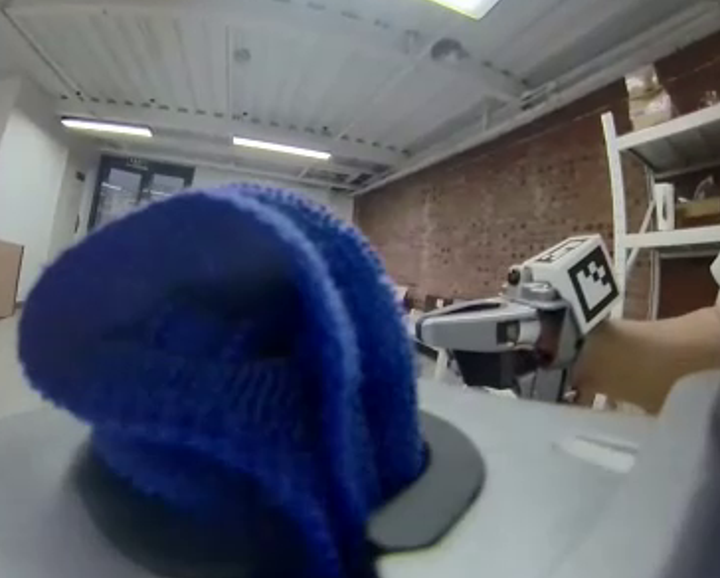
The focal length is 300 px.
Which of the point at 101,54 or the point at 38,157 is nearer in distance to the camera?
the point at 101,54

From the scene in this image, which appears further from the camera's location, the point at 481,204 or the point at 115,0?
the point at 481,204

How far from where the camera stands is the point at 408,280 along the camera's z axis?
3.894 metres

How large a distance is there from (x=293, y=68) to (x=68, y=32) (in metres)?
2.083

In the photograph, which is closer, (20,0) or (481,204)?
(20,0)

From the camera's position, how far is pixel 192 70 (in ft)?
6.490

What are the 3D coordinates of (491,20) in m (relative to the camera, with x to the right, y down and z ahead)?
(1.031, -1.682, 1.544)

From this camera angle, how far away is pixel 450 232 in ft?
10.612

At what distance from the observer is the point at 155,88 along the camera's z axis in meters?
2.183

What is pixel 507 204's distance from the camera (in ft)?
8.381

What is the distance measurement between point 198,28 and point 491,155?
2797 mm

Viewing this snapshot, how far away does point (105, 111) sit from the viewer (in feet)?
7.684

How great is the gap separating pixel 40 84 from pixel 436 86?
174.46 inches

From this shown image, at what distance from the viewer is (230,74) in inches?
84.07

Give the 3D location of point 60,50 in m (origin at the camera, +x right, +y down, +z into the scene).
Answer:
(-2.598, -2.087, 1.222)

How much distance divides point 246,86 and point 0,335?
3.606m

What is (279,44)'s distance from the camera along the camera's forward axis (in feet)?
5.870
